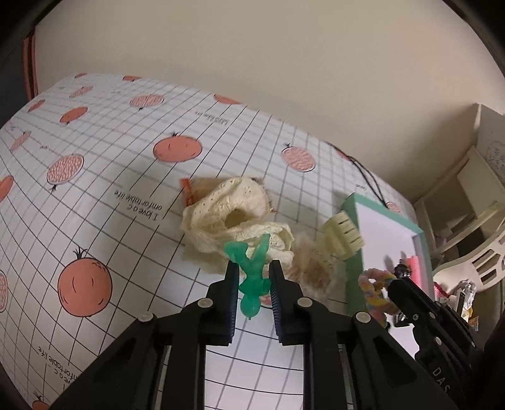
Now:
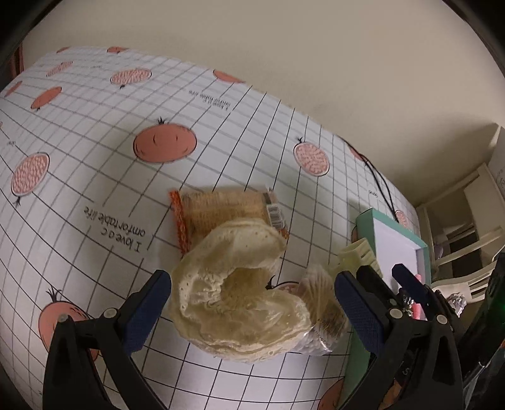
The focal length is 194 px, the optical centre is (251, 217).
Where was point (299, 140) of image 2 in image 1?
[287, 146]
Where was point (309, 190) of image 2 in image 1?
[295, 182]
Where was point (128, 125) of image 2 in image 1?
[149, 136]
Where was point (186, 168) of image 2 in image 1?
[194, 165]
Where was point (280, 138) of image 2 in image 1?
[270, 144]
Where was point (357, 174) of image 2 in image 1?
[344, 171]
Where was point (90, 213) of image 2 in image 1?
[119, 194]
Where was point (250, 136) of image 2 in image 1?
[244, 143]
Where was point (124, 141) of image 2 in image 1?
[146, 148]
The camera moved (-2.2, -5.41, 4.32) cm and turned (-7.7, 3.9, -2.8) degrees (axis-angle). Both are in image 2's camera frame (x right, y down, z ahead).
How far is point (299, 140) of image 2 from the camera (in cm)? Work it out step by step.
Match in image 1: (287, 146)
Lens distortion: too large to triangulate
Depth by eye ≈ 27.0 cm
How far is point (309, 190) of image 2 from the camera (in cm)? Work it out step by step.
Match in image 1: (295, 182)
Lens distortion: small
Corrected for the turn = (295, 182) rotated by (7.7, -3.9, 2.8) degrees = (285, 157)
Disparity in y = 157 - 190 = -33 px
Pixels from centre = 157 - 217 = -60 px
Depth = (focal length · move down - pixels from centre · move ahead) / disparity = (194 · (-5.41) - (-60) · 4.32) / (-33) = (-1049.54 - (-259.2)) / (-33) = -790.34 / (-33) = 23.9 cm
